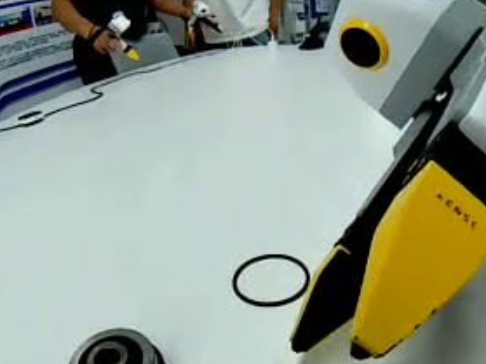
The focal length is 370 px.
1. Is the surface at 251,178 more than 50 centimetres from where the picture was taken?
no
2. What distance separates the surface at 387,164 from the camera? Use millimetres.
321 millimetres
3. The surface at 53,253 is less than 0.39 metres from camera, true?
yes
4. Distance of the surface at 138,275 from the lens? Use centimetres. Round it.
22 centimetres
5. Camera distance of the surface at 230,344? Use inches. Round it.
6 inches
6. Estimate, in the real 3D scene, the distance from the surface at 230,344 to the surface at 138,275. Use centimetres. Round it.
8 centimetres
